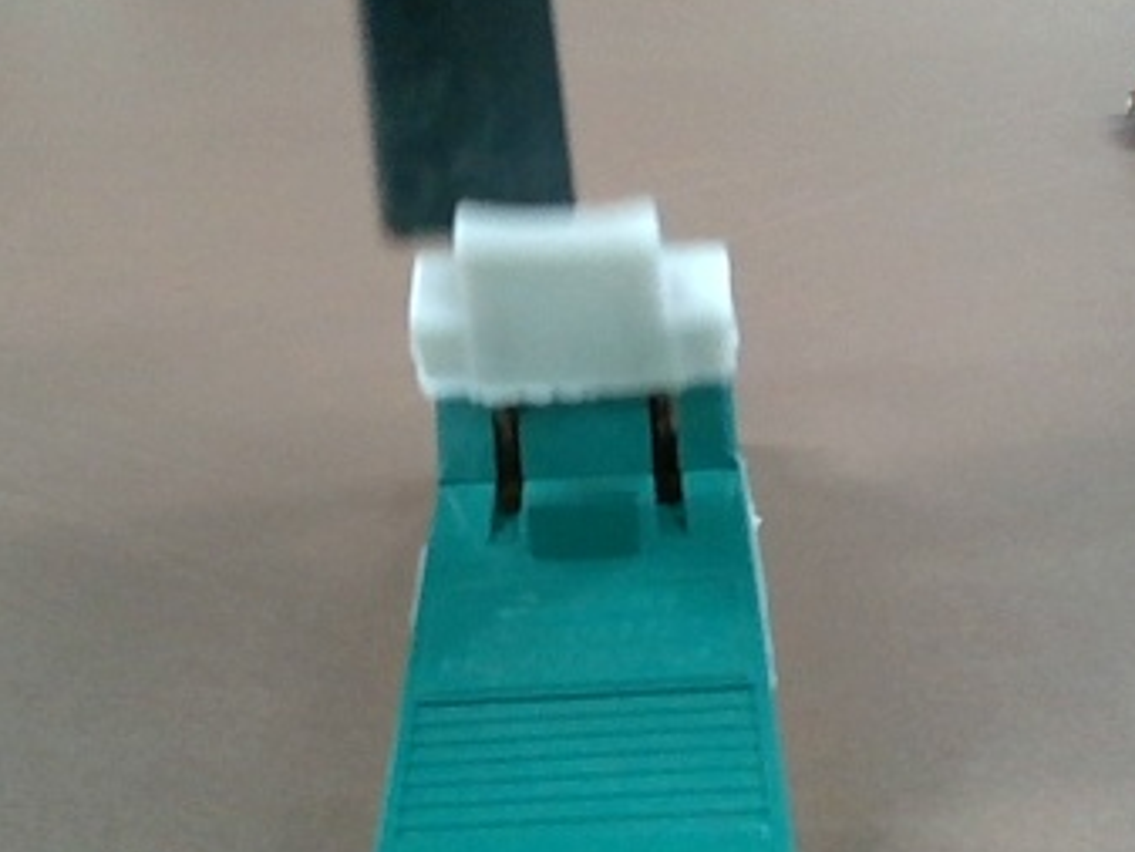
Question: With y pointing up, when moving the mouse from the load switch to the white toggle, is the vertical offset positive or negative?
Answer: positive

Question: Starting a slow downward pan at the top of the picture, which would a viewer see before the other: the white toggle or the load switch?
Answer: the white toggle

